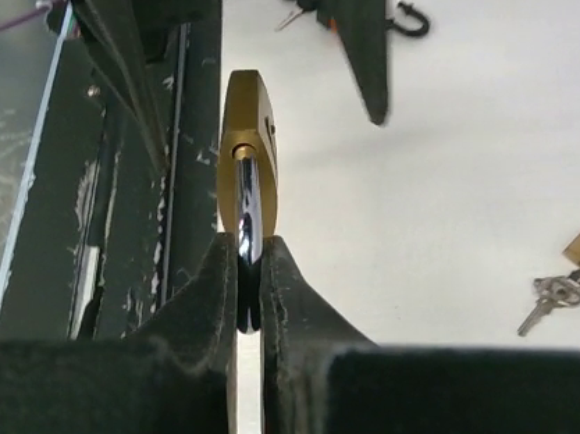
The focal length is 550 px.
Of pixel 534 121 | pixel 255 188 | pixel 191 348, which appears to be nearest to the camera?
pixel 191 348

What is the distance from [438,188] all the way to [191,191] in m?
0.187

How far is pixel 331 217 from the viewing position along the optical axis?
0.395 meters

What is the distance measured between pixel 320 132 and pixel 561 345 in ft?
0.719

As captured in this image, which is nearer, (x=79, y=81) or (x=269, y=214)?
(x=269, y=214)

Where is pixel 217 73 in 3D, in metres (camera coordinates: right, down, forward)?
(-0.065, -0.130, 0.481)

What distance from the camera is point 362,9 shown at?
0.206 meters

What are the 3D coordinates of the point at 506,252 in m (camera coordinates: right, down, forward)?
(0.141, 0.023, 0.366)

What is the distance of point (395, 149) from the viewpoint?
0.415 metres

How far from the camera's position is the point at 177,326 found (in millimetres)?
85

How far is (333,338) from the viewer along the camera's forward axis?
0.081 m

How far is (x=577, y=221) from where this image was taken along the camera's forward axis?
0.370 m

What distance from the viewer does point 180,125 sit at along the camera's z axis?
18.09 inches

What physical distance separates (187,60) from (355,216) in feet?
0.748

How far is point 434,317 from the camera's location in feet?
1.156

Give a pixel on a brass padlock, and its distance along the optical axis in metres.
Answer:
(248,169), 0.144 metres

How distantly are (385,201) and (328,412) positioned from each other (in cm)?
36.9

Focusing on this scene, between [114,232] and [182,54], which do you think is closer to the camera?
[114,232]
